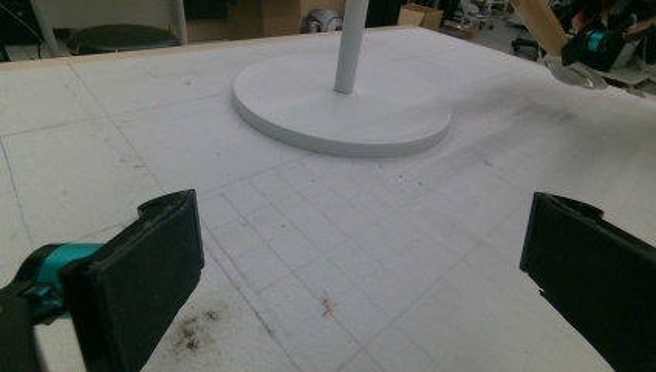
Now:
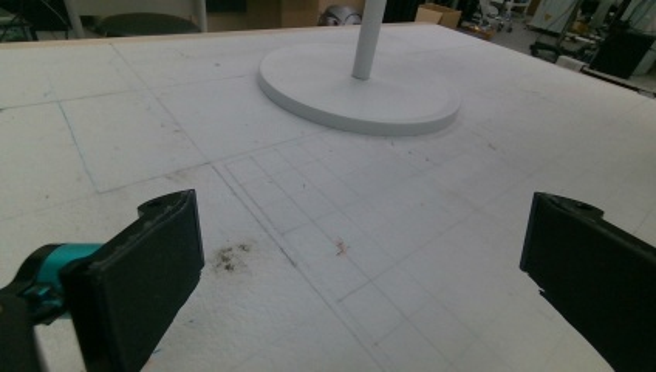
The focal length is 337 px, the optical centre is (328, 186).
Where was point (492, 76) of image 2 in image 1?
[481, 82]
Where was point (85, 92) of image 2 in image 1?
[34, 124]
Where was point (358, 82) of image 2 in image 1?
[340, 97]
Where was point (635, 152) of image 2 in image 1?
[636, 160]
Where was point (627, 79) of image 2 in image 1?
[607, 73]
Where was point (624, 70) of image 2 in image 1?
[604, 64]
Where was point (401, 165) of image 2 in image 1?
[392, 192]
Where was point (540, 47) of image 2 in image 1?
[522, 43]
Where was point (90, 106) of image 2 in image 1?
[38, 141]
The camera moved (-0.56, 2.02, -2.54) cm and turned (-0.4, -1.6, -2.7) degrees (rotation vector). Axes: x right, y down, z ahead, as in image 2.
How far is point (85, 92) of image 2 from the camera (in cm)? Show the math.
Same point in image 1: (34, 124)
Lens distortion: small
Without the rotation = (34, 124) rotated by (0.4, 1.6, 2.7) degrees = (53, 110)
Shift in x = 53 - 85 = -32 px
Pixels from centre = 53 - 328 = -275 px
Depth = (focal length × move right - pixels from centre × move ahead) / shift = (337 × (-0.56) - (-275) × (-2.54)) / (-32) = (-188.72 - 698.5) / (-32) = -887.22 / (-32) = 27.7 cm
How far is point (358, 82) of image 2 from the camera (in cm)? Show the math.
Same point in image 1: (340, 97)
Lens distortion: small
Without the rotation = (340, 97) rotated by (0.4, 1.6, 2.7) degrees = (354, 95)
Shift in y = 95 - 82 = 13 px
Pixels from centre = 95 - 186 = -91 px
Depth = (focal length × move down - pixels from centre × move ahead) / shift = (337 × 2.02 - (-91) × (-2.54)) / 13 = (680.74 - 231.14) / 13 = 449.6 / 13 = 34.6 cm
